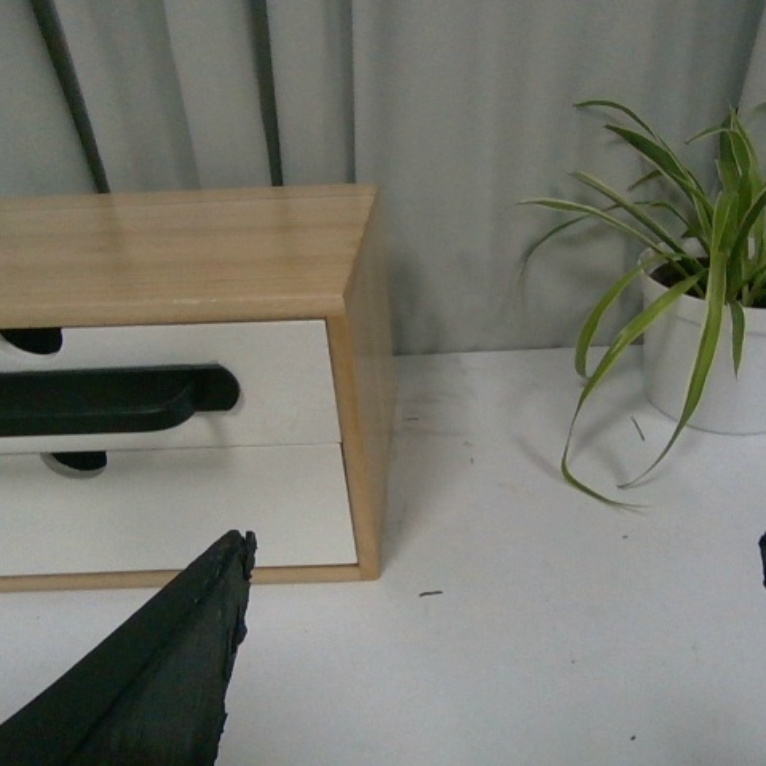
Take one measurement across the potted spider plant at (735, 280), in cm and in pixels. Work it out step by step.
Actual span ~ 29.6 cm
Opposite edges: (730, 111), (740, 433)
Span in pixels = sqrt((740 - 730)**2 + (433 - 111)**2) = 322 px
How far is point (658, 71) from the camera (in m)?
0.565
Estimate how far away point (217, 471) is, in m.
0.384
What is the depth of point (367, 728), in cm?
35.3
